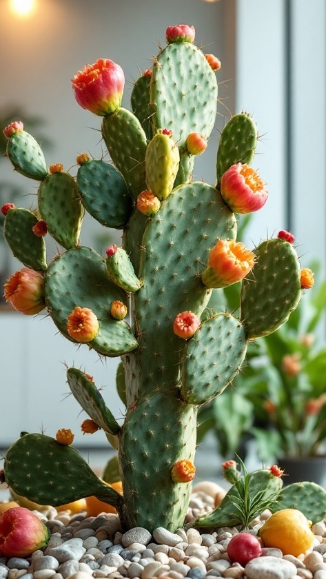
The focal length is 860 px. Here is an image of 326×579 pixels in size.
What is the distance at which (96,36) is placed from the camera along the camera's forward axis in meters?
4.89

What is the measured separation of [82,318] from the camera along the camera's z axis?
1100mm

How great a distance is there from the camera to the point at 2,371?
4428 millimetres

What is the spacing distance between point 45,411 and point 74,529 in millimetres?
3164

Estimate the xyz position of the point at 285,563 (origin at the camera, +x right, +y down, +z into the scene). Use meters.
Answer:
(0.16, 0.35, 1.10)

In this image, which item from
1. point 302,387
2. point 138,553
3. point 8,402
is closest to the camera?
point 138,553

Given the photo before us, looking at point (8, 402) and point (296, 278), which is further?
point (8, 402)

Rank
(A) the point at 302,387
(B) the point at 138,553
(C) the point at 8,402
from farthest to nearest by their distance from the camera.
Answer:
(C) the point at 8,402 > (A) the point at 302,387 > (B) the point at 138,553

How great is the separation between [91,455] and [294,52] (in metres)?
2.35

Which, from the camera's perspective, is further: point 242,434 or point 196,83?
point 242,434

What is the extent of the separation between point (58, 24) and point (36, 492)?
407cm

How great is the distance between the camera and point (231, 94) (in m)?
4.62

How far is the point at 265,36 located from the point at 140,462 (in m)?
3.73

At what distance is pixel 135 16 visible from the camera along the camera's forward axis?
489 cm

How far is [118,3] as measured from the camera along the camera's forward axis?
4887 mm

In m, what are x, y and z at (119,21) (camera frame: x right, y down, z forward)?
(-0.25, -1.54, 4.89)

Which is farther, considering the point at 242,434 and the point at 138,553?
the point at 242,434

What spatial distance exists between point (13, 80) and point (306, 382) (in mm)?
2547

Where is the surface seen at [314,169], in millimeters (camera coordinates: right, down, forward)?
(756, -600, 4261)

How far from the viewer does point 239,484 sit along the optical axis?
1262mm

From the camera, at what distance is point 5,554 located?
1183 millimetres

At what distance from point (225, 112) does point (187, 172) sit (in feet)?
11.2

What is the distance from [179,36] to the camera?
129 cm
